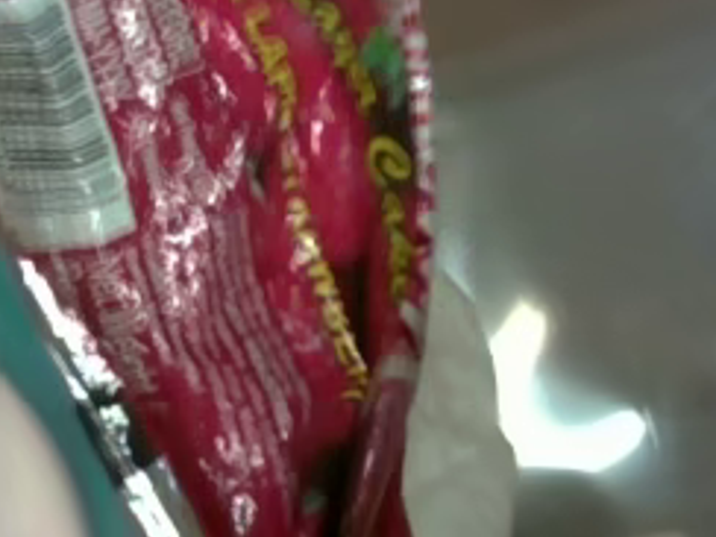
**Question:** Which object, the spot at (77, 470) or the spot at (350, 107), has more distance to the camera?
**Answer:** The spot at (77, 470).

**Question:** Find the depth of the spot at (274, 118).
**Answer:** 8.4 cm.

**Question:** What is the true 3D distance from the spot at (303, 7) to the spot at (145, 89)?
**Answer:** 1.5 cm.

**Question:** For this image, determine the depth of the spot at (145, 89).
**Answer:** 8.3 cm.

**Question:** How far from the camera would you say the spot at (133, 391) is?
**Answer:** 8.5 cm.

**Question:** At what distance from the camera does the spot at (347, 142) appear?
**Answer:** 8.5 cm.

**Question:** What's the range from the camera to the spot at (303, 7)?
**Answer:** 8.5 cm.

